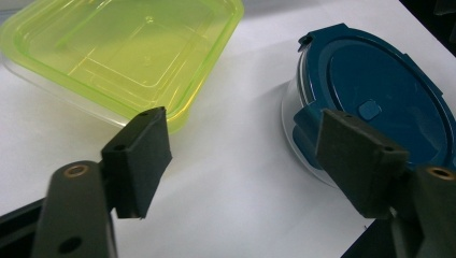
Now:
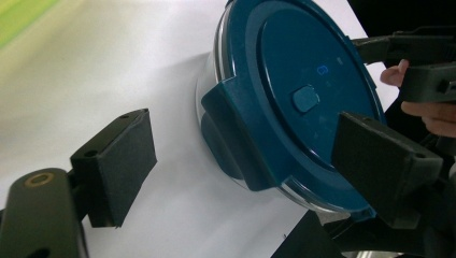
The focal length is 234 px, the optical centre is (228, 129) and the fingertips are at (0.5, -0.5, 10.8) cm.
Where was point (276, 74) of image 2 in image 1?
[344, 94]
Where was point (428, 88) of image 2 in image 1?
out of view
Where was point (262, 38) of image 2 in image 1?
[331, 69]
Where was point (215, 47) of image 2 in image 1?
[298, 81]
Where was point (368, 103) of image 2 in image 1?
[434, 109]
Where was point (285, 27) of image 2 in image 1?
[348, 59]
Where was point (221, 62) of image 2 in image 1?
[304, 91]
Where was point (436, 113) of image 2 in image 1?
out of view
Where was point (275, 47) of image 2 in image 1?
[342, 76]
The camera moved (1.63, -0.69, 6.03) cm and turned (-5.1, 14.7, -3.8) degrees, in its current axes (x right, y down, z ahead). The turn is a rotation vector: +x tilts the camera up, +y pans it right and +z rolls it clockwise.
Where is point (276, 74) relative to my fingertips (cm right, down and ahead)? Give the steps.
In image 1: (344, 94)
Lens distortion: small
Corrected for the turn = (344, 94) rotated by (5.1, -14.7, 3.8) degrees = (280, 82)
Parallax in y = 82 − 74 = 8 px, too small to triangulate
Depth by eye ≈ 12.4 cm
Right of the camera = (x − centre x) × depth ÷ focal length = (276 − 228) × 12.4 ÷ 234 = 2.5 cm
Down from the camera = (y − centre y) × depth ÷ focal length = (74 − 129) × 12.4 ÷ 234 = -2.9 cm
From the fingertips = (right, down, depth) − fingertips = (2.5, -2.9, 12.4) − (0.5, -0.5, 10.8) = (2.0, -2.4, 1.6) cm
Between the fingers? no
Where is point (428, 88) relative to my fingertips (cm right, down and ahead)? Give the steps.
In image 1: out of view, so can't triangulate
Depth by eye ≈ 14.5 cm
Right of the camera ≈ 12.6 cm
Down from the camera ≈ -2.5 cm
From the fingertips = (right, down, depth) − fingertips = (12.6, -2.5, 14.5) − (0.5, -0.5, 10.8) = (12.1, -2.0, 3.7) cm
Between the fingers? no
